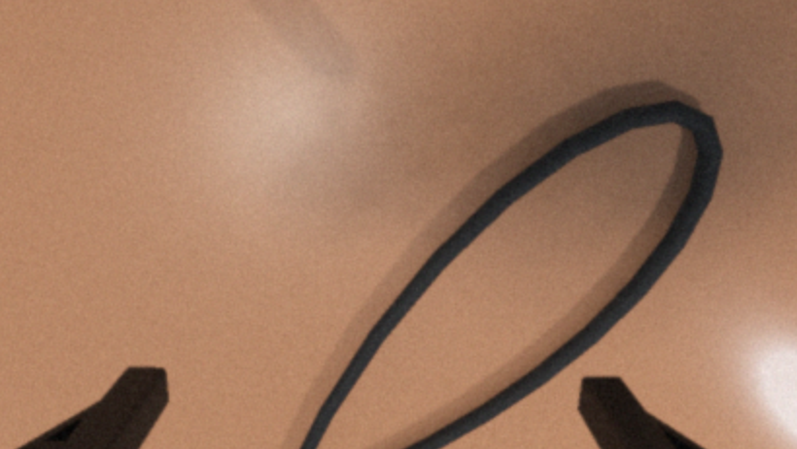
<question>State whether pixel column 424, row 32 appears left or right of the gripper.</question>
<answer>Right</answer>
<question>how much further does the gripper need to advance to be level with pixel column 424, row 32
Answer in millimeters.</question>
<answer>~50 mm</answer>
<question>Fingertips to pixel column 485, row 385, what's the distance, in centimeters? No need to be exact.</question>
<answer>~8 cm</answer>
